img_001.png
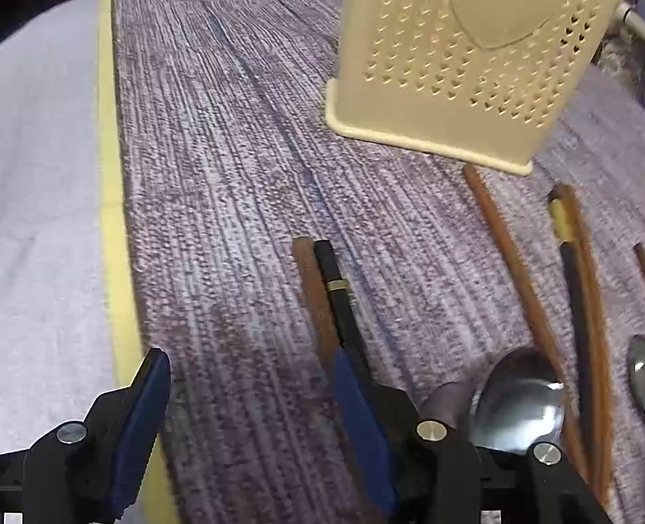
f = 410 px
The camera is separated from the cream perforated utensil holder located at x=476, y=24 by 15.4 cm.
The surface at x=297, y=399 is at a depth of 12.7 cm.
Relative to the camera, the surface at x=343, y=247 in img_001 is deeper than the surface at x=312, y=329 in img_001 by 2.4 cm.
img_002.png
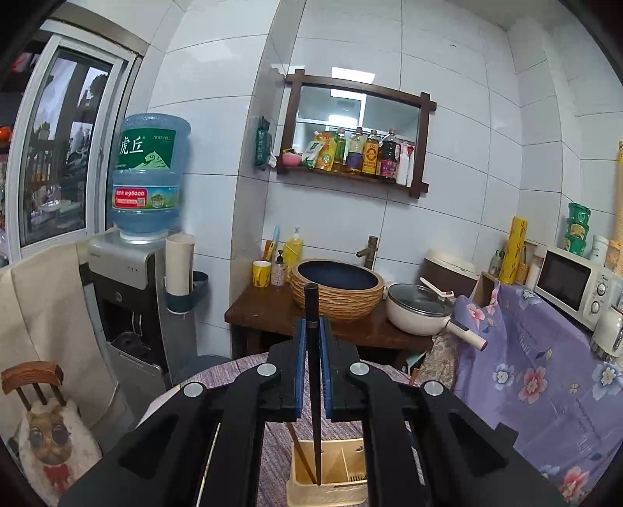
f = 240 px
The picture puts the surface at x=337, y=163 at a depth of 101.1 cm.
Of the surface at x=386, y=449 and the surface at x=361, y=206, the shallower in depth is the surface at x=386, y=449.
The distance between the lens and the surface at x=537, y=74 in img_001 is 17.2 cm.
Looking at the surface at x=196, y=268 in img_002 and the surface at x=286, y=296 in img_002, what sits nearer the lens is the surface at x=196, y=268 in img_002.
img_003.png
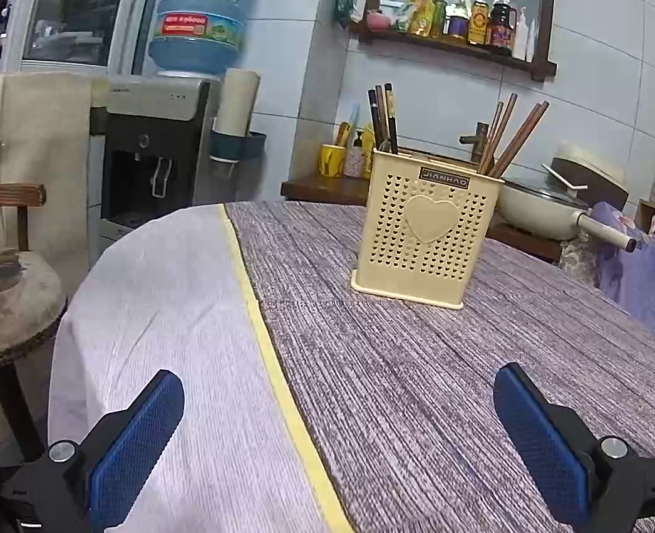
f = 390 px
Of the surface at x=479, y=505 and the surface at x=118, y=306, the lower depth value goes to the surface at x=479, y=505.
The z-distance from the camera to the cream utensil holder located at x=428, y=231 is 39.1 cm.
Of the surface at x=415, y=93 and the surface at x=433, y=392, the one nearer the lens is the surface at x=433, y=392.
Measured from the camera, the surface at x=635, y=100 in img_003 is 103.3 cm away.
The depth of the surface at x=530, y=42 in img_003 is 105.3 cm.
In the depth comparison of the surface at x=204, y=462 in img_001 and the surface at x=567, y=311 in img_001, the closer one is the surface at x=204, y=462 in img_001.
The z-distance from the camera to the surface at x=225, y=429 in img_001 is 11.7 cm.
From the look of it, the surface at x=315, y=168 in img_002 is 100.8 cm from the camera.
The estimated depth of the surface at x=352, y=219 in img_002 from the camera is 114.5 cm.
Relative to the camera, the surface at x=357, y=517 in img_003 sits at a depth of 16.1 cm.
